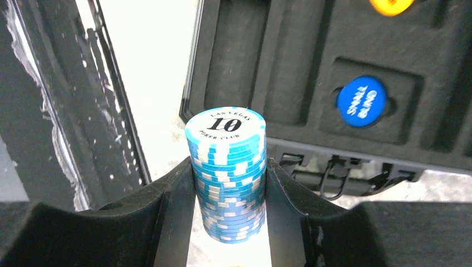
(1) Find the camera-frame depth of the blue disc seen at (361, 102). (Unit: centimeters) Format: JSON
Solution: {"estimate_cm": 23.4}
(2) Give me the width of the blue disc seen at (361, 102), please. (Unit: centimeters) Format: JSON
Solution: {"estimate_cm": 5.0}
